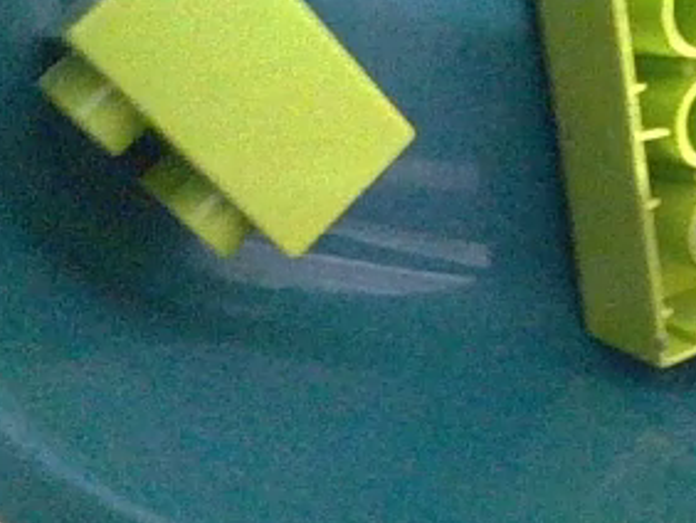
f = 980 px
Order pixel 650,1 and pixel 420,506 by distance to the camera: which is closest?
pixel 420,506
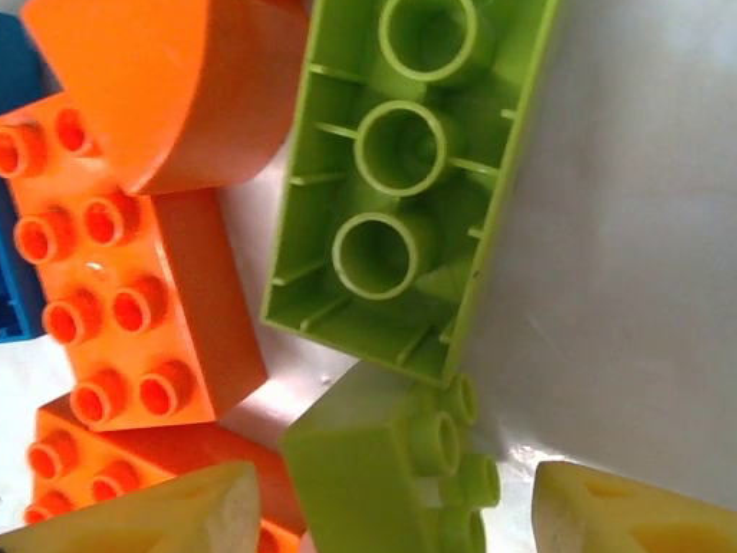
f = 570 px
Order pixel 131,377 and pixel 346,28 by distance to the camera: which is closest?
pixel 346,28
